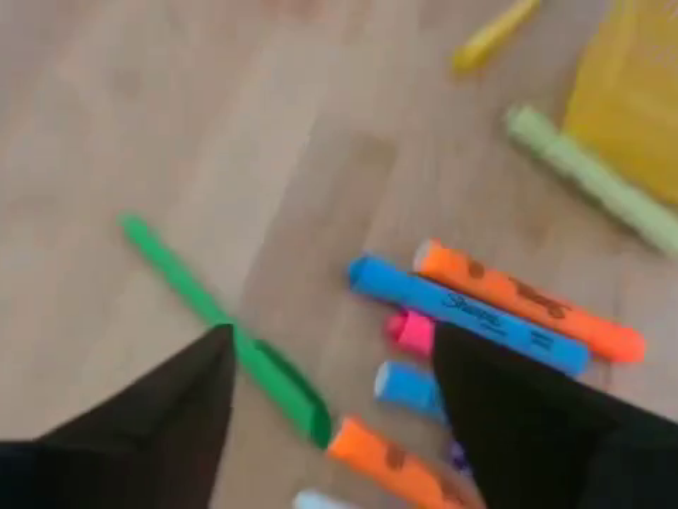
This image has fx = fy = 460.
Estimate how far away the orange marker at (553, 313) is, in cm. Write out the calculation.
Physical span ≈ 12.5 cm
Edges: (416, 253), (642, 353)
Apparent span = sqrt((642 - 416)^2 + (353 - 253)^2) = 247 px
Depth = focal length * physical span / apparent span = 460 * 12.5 / 247 = 23.3 cm
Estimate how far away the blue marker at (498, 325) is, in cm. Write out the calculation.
Physical span ≈ 12.3 cm
Edges: (349, 267), (587, 360)
Apparent span = sqrt((587 - 349)^2 + (360 - 267)^2) = 256 px
Depth = focal length * physical span / apparent span = 460 * 12.3 / 256 = 22.1 cm
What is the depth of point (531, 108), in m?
0.274
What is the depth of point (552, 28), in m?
0.297
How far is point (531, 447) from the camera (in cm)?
6.9
